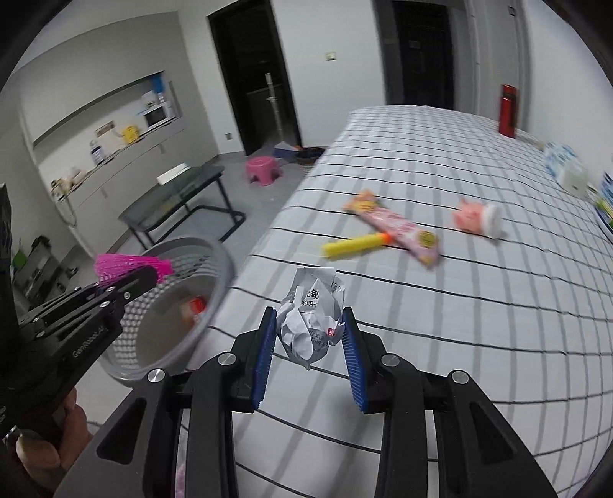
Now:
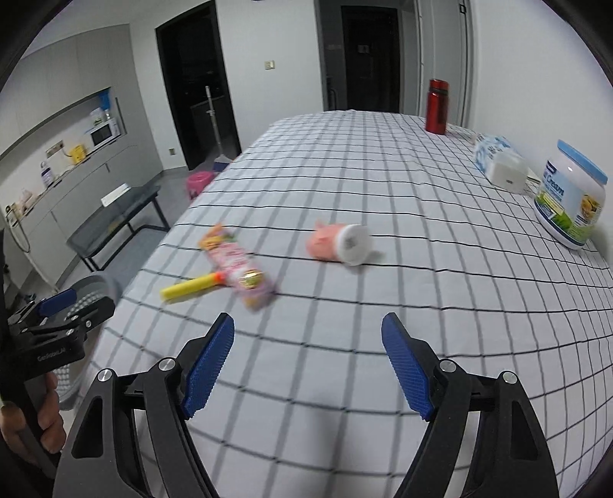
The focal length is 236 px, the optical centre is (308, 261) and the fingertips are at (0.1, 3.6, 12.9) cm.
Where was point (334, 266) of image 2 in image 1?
[477, 238]
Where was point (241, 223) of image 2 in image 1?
[381, 194]
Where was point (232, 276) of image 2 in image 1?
[403, 236]
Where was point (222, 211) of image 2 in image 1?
[353, 182]
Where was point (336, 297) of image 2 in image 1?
[490, 262]
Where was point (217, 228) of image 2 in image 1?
[365, 194]
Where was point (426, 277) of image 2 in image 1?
[538, 254]
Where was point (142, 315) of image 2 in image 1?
[292, 273]
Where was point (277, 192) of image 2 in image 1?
[402, 171]
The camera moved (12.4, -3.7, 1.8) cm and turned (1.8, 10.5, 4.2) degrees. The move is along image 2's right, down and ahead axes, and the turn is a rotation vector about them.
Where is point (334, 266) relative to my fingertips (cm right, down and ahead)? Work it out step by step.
Same point in image 1: (477, 238)
Lens distortion: too large to triangulate
Depth ≈ 23.3 cm
Right of the camera = (x - centre x) × depth / focal length = (334 - 308) × 23.3 / 236 = 2.6 cm
Down from the camera = (y - centre y) × depth / focal length = (266 - 261) × 23.3 / 236 = 0.5 cm
Offset = (right, down, depth) - fingertips = (2.6, 0.5, 23.3) - (0.1, 3.6, 12.9) = (2.5, -3.1, 10.4) cm
Between the fingers? no
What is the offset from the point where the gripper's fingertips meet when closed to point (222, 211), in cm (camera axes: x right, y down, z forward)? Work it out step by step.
Same point in image 1: (353, 182)
Lens distortion: too large to triangulate
Depth ≈ 32.5 cm
Right of the camera ≈ -12.6 cm
Down from the camera ≈ -7.3 cm
Offset = (right, down, depth) - fingertips = (-12.6, -7.3, 32.5) - (0.1, 3.6, 12.9) = (-12.7, -10.9, 19.6) cm
Between the fingers? no
